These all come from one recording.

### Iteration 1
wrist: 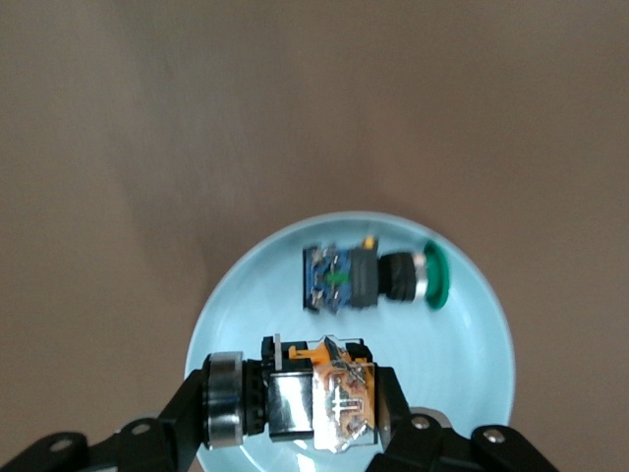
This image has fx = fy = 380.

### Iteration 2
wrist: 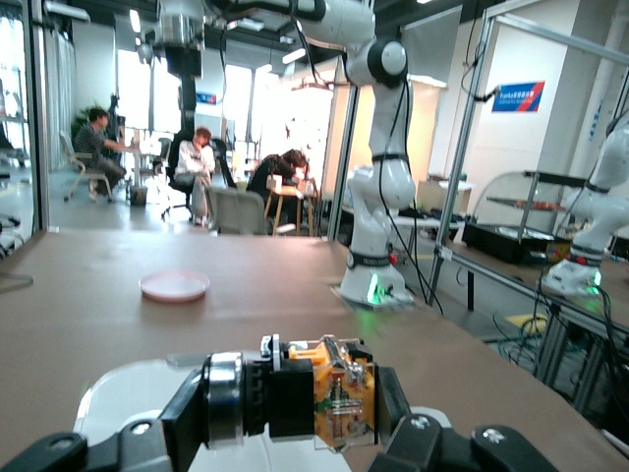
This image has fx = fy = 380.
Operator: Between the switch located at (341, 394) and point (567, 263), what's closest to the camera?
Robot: The switch located at (341, 394), I think.
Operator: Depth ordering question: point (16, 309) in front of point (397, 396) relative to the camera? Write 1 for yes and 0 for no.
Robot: 0
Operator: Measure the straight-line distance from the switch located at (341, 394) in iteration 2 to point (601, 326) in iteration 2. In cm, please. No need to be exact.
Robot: Straight line: 161 centimetres.
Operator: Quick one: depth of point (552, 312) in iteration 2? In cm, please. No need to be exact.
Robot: 151 centimetres.
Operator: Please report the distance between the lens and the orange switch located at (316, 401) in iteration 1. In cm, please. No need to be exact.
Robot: That's 13 centimetres.
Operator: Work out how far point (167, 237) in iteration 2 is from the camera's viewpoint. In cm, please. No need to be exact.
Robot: Depth: 154 centimetres.
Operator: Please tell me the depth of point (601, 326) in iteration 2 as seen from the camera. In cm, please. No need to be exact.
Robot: About 136 centimetres from the camera.
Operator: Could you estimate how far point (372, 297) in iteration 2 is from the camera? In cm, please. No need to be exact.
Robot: Somewhere near 113 centimetres.
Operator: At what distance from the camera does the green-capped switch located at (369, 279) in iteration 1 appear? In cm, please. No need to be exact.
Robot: Looks like 20 centimetres.
